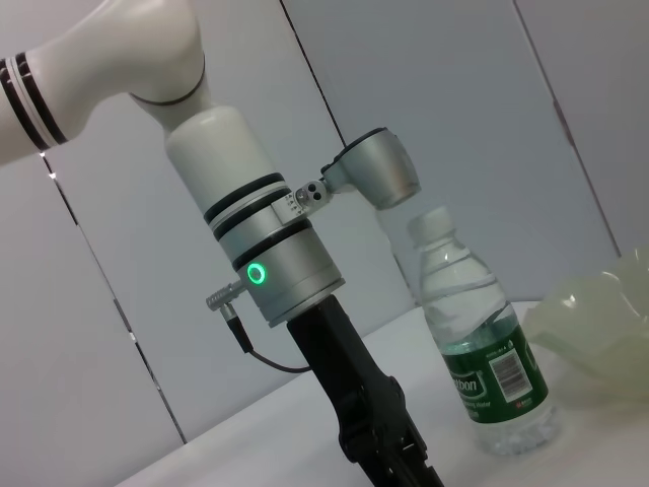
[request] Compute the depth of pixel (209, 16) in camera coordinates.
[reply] About 886 mm
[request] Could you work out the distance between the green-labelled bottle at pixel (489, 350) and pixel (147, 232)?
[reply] About 556 mm
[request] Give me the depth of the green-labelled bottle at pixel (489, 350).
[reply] About 411 mm
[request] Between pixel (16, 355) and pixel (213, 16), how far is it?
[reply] About 527 mm
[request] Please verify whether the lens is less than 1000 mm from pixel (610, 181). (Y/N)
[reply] Y
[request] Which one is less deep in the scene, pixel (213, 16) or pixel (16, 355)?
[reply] Pixel (16, 355)
